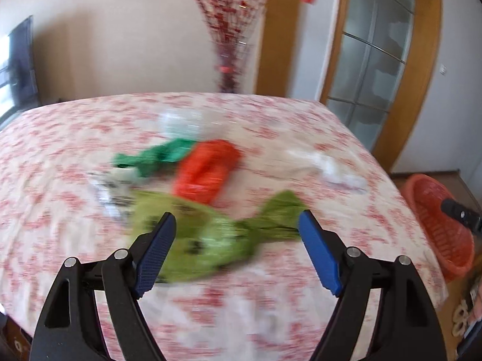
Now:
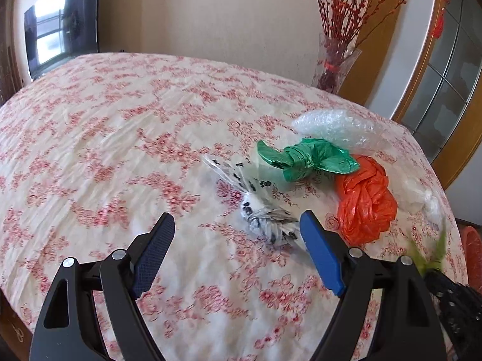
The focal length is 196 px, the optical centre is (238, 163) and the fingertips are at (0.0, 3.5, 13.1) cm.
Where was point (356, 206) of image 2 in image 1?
[183, 183]
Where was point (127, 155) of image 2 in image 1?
[50, 184]
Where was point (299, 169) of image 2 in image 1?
[141, 166]
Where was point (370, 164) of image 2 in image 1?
[203, 145]
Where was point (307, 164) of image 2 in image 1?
[144, 160]
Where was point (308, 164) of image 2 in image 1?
[144, 160]
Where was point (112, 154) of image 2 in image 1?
[43, 185]
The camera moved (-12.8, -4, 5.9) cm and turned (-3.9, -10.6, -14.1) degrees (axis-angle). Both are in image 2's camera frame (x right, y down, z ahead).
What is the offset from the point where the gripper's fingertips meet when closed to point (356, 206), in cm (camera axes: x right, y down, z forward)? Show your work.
Match in image 1: (183, 183)
Lens distortion: too large to triangulate
Depth by eye ≈ 14.4 cm
Right of the camera ≈ 10.3 cm
Down from the camera ≈ 3.8 cm
From the fingertips = (right, down, depth) − fingertips = (10.3, 3.8, 14.4) − (0.0, 3.5, 13.1) = (10.3, 0.3, 1.3) cm
Between the fingers? no
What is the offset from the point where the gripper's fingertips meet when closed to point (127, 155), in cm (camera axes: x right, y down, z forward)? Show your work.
Match in image 1: (50, 184)
Lens distortion: too large to triangulate
Depth by eye ≈ 18.4 cm
Right of the camera ≈ -11.8 cm
Down from the camera ≈ -0.8 cm
From the fingertips = (right, down, depth) − fingertips = (-11.8, -0.8, 18.4) − (0.0, 3.5, 13.1) = (-11.8, -4.3, 5.3) cm
Between the fingers? no
